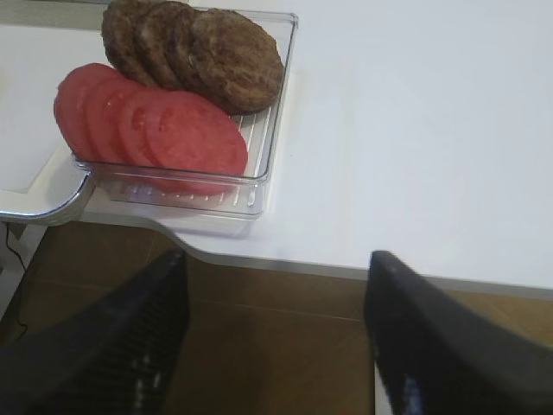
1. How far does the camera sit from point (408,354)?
About 0.092 metres.
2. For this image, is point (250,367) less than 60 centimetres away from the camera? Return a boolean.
False
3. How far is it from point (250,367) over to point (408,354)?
About 0.968 metres.
